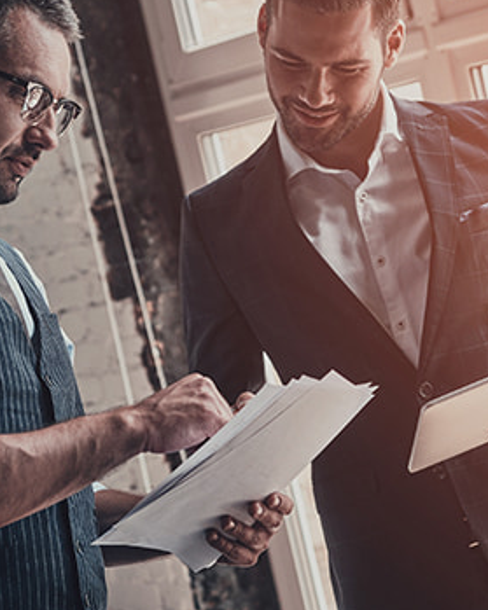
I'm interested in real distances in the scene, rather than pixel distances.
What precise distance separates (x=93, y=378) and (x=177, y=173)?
2.09 feet

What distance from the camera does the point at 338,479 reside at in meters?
2.06

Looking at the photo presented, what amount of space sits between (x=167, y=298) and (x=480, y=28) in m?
1.19

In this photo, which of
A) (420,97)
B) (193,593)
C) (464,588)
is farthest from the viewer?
(193,593)

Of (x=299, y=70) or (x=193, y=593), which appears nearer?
(x=299, y=70)

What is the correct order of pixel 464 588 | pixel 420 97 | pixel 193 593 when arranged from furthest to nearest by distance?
pixel 193 593, pixel 420 97, pixel 464 588

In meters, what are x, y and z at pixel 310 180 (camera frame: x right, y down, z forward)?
(0.12, -0.22, 2.13)

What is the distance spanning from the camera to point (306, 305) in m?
2.03

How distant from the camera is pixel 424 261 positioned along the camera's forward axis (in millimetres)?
2042

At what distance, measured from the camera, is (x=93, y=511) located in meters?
1.76

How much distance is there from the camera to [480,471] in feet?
6.41

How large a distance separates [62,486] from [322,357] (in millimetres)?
728

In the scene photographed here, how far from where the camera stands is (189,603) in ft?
10.9

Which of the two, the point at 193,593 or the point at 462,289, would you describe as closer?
the point at 462,289

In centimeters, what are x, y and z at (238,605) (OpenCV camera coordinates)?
(-2, 86, 332)

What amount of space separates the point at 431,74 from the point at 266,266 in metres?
0.91

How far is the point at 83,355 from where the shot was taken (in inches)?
134

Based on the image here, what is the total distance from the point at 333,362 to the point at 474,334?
25 cm

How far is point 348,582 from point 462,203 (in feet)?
2.29

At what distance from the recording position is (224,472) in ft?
5.06

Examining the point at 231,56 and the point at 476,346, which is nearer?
the point at 476,346

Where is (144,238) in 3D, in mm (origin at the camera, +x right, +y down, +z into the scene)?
(-282, -187, 3333)

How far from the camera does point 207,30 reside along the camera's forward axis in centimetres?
332
